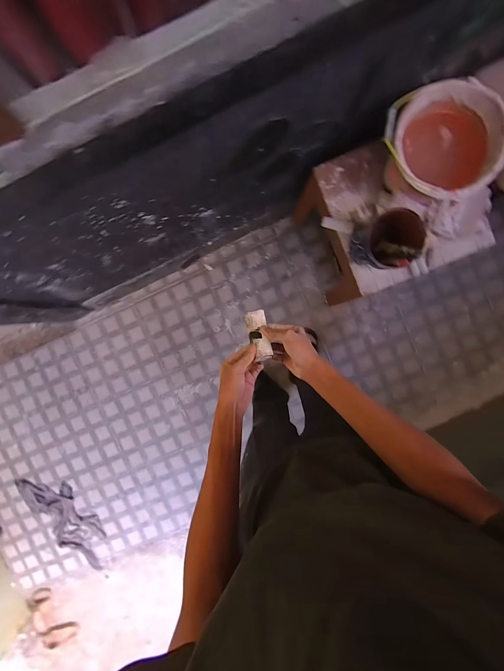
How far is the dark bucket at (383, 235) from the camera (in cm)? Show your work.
Edges: (349, 238), (426, 238)
Actual span ≈ 22.9 cm
Apparent span = 426 - 349 = 77 px
Focal length ≈ 280 px
Depth = focal length × actual span / apparent span = 280 × 22.9 / 77 = 83.3 cm
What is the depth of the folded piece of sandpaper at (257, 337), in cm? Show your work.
Edges: (253, 311), (264, 361)
Actual span ≈ 9.9 cm
Apparent span = √((264 - 253)² + (361 - 311)²) = 51 px
Depth = focal length × actual span / apparent span = 280 × 9.9 / 51 = 54.4 cm
